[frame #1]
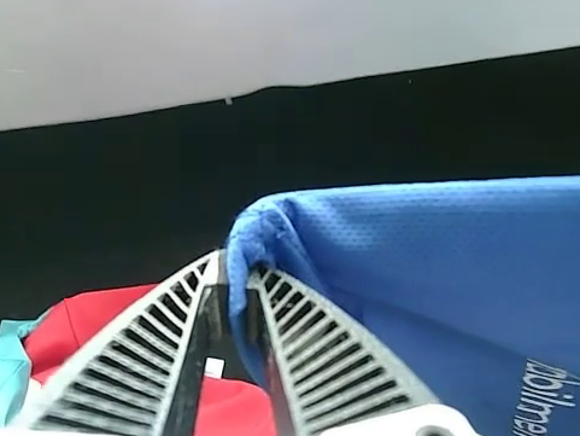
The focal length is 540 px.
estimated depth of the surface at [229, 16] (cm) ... 54.1
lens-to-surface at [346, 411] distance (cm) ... 8.5
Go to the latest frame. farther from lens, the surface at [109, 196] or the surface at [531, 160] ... surface at [109, 196]
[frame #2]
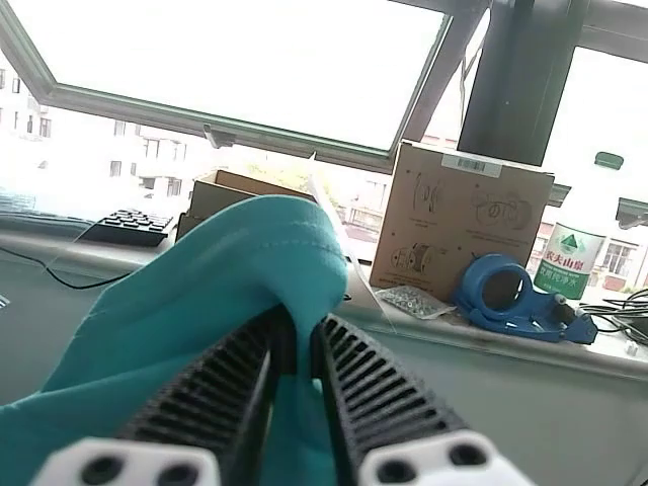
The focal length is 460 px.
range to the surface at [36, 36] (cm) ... 71.1
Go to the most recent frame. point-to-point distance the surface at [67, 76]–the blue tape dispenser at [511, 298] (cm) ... 80.4
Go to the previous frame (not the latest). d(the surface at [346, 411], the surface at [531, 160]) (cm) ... 48.6
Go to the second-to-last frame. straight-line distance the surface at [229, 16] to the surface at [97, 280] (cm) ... 29.7
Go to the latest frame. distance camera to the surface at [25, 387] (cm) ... 56.7
